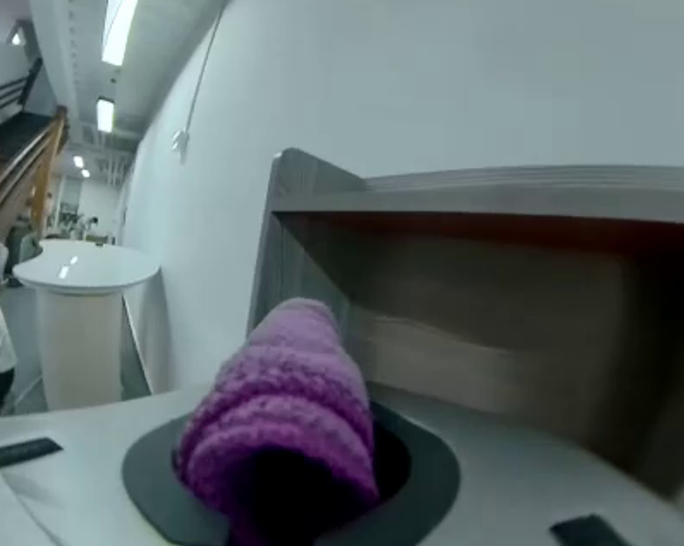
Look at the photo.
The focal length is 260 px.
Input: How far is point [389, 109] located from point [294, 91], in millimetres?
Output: Approximately 233 millimetres.
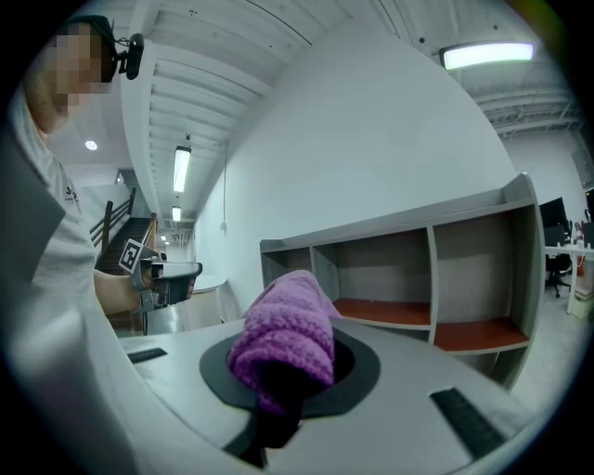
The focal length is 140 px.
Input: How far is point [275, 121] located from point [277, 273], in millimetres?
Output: Approximately 1001 millimetres.
